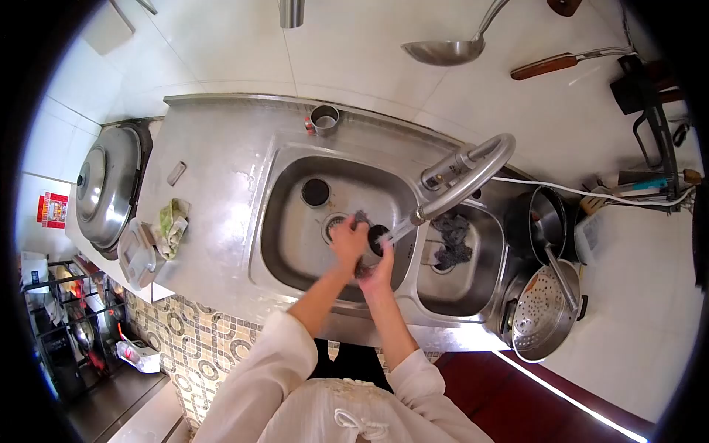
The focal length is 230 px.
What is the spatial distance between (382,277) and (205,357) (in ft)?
5.44

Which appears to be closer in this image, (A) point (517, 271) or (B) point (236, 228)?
(B) point (236, 228)

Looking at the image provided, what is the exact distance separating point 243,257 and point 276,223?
7.65 inches

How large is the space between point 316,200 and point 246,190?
0.19 meters

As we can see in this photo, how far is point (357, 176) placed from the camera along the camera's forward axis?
0.70 m

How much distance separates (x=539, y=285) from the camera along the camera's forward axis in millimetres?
627

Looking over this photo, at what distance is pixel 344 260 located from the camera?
44.1 centimetres

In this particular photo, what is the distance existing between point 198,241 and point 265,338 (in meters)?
0.42

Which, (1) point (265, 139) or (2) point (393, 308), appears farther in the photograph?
(1) point (265, 139)

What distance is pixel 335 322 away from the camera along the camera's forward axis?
59.0 centimetres

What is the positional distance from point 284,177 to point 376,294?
1.515 feet

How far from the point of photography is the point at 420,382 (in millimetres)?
322

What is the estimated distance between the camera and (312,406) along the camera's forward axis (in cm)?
22.3

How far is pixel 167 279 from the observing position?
0.50 m

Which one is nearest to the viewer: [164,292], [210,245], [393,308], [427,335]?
[393,308]

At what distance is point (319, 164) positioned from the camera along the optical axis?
67.8 cm

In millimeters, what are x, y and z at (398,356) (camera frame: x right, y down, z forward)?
(64, 223, 376)

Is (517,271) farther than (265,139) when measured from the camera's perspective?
Yes

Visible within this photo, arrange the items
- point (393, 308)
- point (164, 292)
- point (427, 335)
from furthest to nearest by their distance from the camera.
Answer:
point (164, 292), point (427, 335), point (393, 308)

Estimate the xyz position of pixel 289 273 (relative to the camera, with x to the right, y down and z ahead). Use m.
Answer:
(-0.243, 0.126, 0.714)

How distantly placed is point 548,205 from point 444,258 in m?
0.42

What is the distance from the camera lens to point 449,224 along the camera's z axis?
2.338 ft

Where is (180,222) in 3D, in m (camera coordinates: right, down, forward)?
(-0.500, -0.035, 0.469)
